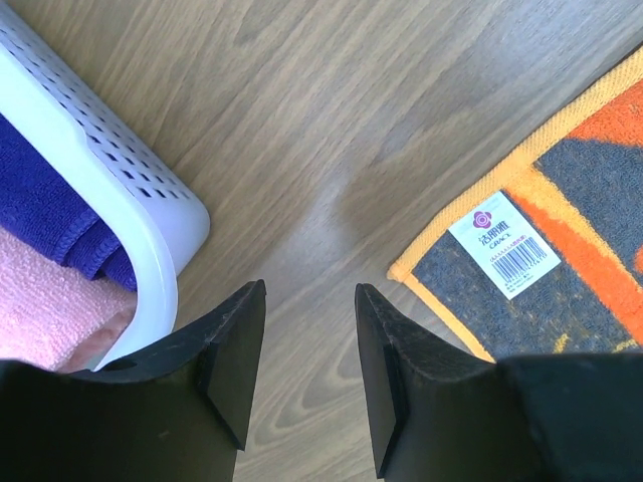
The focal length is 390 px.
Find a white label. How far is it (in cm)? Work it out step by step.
Location: (494, 233)
Opposite edges: (474, 209), (535, 281)
Size in pixels = √((535 - 474)² + (281 - 209)²) = 94 px
True size ≈ 4.7 cm
Depth = focal length · true size / size in pixels = 390 · 4.7 / 94 = 19.5 cm
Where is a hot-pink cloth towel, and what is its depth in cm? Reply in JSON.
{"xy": [61, 318], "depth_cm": 19.1}
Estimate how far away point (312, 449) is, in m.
0.26
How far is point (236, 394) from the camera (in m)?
0.10
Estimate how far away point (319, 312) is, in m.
0.23
